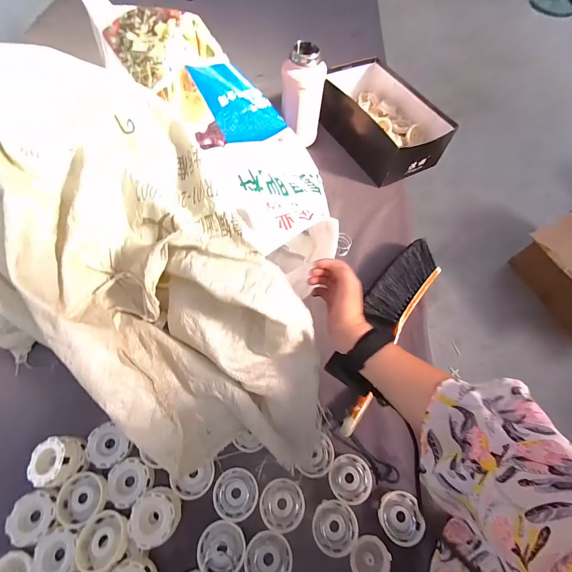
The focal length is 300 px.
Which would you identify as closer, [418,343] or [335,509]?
[335,509]

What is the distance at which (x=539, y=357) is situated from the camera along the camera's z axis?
1185mm

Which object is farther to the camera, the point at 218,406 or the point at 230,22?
the point at 230,22

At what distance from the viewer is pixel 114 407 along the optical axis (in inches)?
13.90

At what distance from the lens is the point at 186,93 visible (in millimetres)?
614

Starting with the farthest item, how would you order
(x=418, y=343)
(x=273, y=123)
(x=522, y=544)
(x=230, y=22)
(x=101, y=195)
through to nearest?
(x=230, y=22), (x=273, y=123), (x=418, y=343), (x=101, y=195), (x=522, y=544)

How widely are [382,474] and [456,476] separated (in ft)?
0.68

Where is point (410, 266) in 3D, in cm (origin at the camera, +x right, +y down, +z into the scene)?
(23.4, -3.6, 57.3)

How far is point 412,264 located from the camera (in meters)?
0.58

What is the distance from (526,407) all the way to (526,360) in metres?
1.20

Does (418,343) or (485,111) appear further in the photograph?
(485,111)

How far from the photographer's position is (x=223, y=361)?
42.8 centimetres

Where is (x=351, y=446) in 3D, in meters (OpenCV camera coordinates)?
(0.105, 0.256, 0.484)

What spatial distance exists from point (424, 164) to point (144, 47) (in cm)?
61.9

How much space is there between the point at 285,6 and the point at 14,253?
3.930 feet

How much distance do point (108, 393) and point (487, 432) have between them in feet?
1.29

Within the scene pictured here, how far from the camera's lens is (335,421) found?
471 millimetres

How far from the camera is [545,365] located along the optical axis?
46.13 inches

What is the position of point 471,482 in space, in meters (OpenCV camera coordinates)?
(0.169, 0.178, 0.277)

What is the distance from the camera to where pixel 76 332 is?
12.88 inches

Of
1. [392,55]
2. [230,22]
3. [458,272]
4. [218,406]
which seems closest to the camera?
[218,406]

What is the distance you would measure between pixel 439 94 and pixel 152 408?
2.04 meters

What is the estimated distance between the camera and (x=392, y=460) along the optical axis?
481 millimetres
